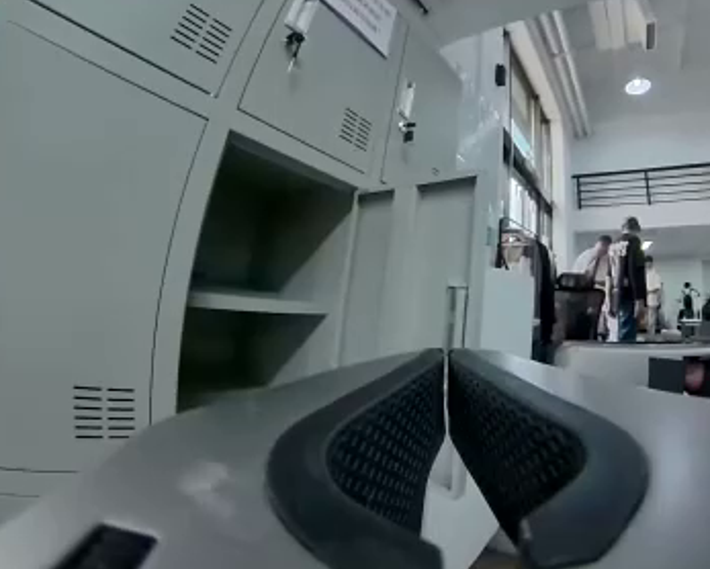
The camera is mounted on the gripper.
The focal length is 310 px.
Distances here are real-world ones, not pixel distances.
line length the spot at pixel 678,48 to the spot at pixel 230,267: 646 centimetres
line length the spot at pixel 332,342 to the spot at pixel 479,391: 47 centimetres
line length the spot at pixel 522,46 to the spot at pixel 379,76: 469 centimetres
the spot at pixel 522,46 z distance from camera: 319 centimetres
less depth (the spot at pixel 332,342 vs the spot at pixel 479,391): The spot at pixel 479,391
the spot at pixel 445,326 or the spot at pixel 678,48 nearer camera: The spot at pixel 445,326
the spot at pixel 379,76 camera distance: 53 centimetres
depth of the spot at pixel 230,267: 80 centimetres
